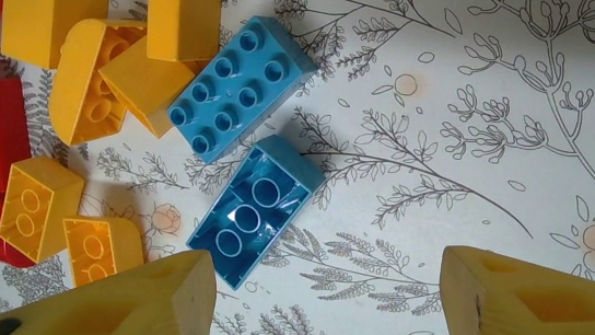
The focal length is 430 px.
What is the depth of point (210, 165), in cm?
21.3
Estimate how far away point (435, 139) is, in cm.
17.6
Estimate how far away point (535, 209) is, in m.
0.167
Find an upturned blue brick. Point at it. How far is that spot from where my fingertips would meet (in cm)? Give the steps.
Where the fingertips would meet: at (328, 267), depth ≈ 9.3 cm
Upturned blue brick: at (256, 209), depth ≈ 18.2 cm
Forward = object depth − fingertip depth = 18.2 − 9.3 = 8.9 cm
Right of the fingertips ≈ -2.9 cm
Down from the fingertips ≈ 0.9 cm
Total distance = √(forward² + right² + down²) = √(8.9² + (-2.9)² + 0.9²) = 9.4 cm
